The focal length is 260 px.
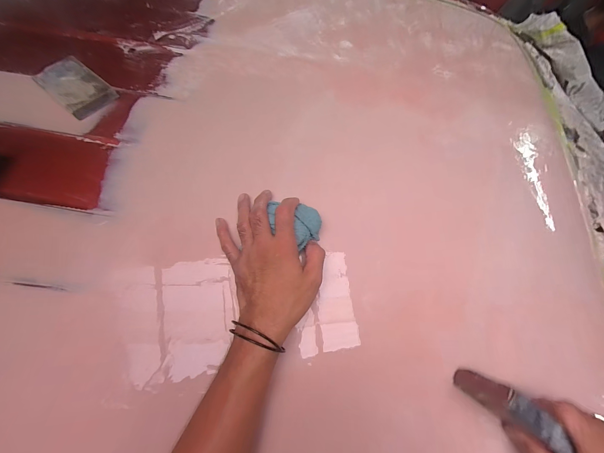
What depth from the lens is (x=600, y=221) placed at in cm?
52.9

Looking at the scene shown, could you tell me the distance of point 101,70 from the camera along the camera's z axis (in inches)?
17.83

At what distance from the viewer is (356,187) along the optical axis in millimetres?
415

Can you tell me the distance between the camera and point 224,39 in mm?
497

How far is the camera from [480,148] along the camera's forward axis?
476mm

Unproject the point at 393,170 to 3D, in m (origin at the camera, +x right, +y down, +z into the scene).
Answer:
(0.153, -0.094, 0.433)

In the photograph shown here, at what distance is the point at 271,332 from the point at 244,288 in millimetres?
65

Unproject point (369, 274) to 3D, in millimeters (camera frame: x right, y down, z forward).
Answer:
(95, 67, 364)

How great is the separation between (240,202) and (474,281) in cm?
36.3

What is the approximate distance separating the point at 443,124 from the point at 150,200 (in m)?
0.516

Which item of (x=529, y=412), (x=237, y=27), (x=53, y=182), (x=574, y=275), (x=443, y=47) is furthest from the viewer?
(x=443, y=47)

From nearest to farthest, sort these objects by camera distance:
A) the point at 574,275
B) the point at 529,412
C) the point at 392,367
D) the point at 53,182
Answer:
the point at 529,412 → the point at 392,367 → the point at 53,182 → the point at 574,275

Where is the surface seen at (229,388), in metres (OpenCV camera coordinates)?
(-0.070, 0.157, 0.252)

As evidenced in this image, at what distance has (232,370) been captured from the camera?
258mm

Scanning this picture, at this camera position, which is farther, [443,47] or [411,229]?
[443,47]

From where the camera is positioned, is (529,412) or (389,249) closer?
(529,412)

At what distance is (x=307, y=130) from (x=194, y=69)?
232 mm

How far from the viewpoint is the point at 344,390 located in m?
0.325

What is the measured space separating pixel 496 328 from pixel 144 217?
20.56 inches

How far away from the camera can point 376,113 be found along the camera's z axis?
1.570ft

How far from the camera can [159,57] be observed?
46.6cm

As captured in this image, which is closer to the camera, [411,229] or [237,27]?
[411,229]
